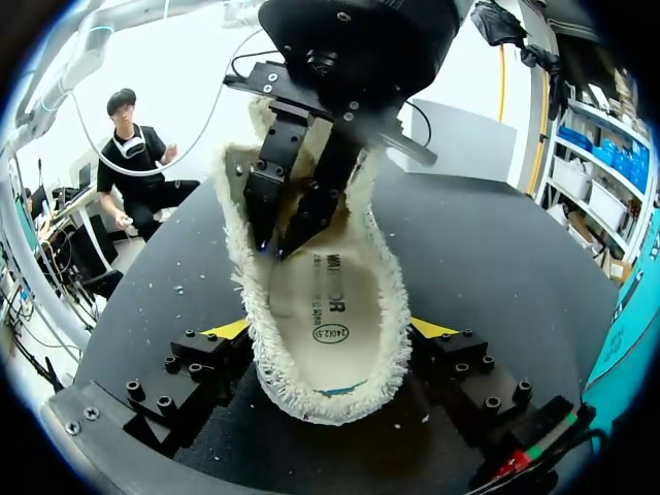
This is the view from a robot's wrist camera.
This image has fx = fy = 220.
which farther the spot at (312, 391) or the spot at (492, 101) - the spot at (492, 101)
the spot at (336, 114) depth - 10 cm
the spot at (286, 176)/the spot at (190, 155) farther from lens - the spot at (190, 155)
